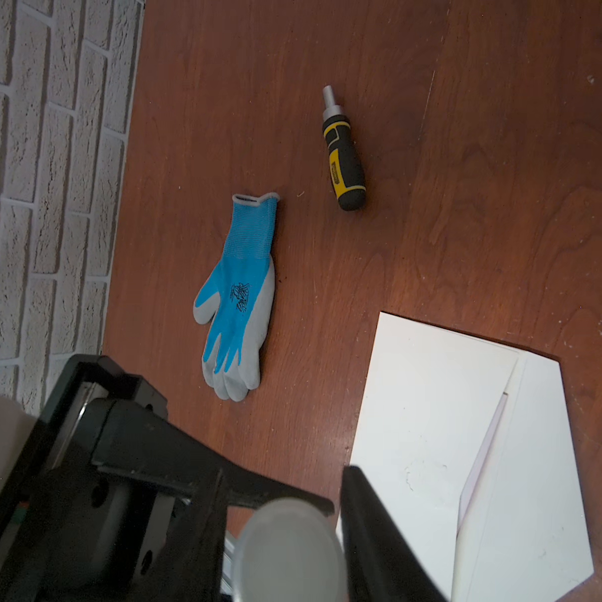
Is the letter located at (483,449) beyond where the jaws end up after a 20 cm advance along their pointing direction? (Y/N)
N.
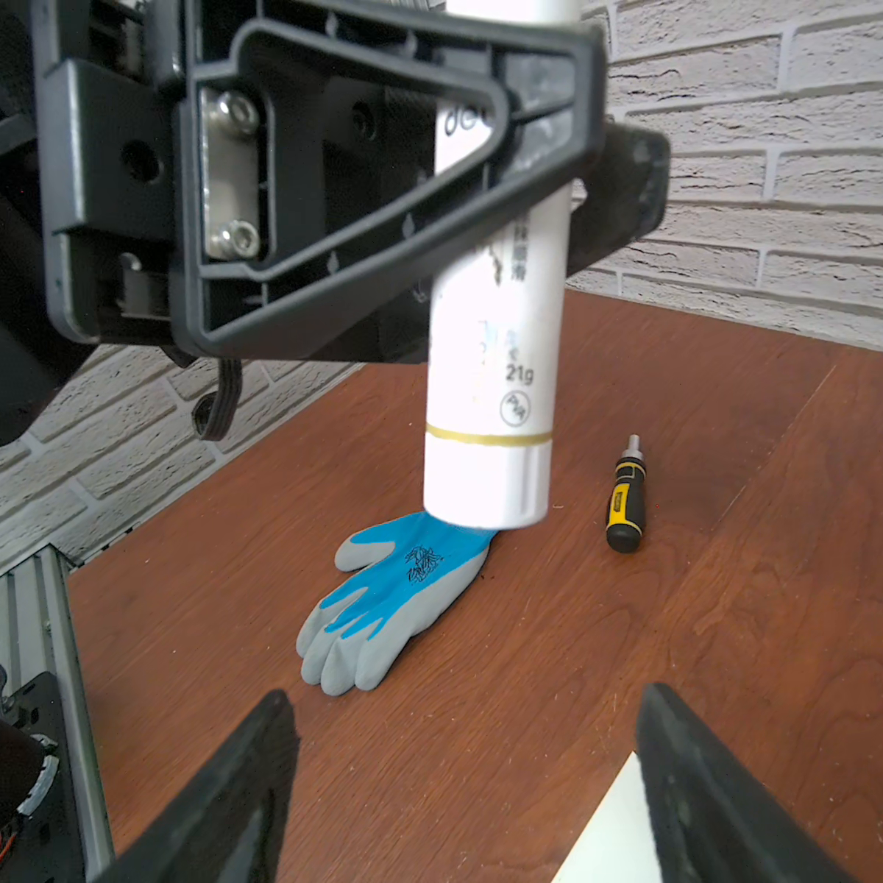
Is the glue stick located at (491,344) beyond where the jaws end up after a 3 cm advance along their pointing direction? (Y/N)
N.
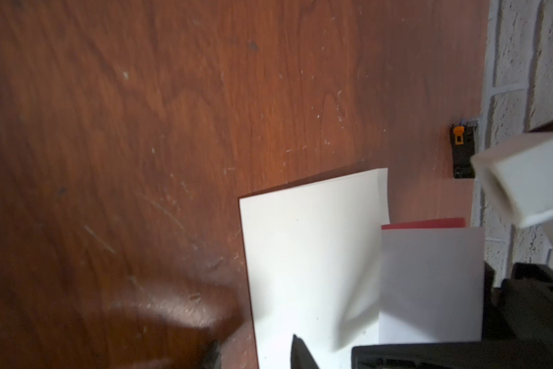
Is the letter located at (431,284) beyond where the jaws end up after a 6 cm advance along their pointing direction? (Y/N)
N.
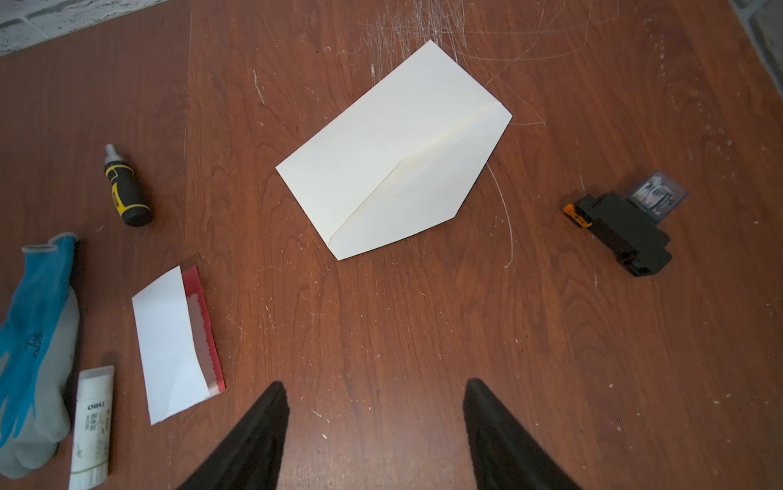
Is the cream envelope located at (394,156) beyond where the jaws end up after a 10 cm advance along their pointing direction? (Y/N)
Y.
